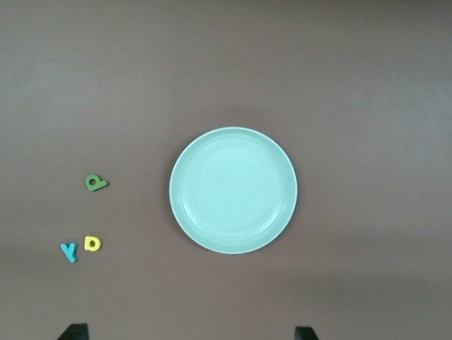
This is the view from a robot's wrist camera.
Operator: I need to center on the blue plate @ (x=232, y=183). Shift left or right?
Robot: That's right.
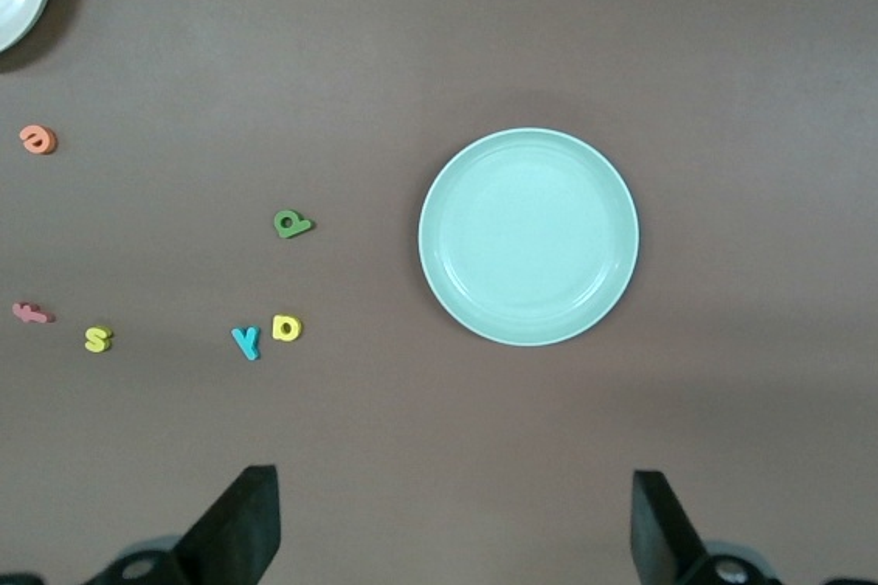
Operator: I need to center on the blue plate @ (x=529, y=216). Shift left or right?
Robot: That's right.
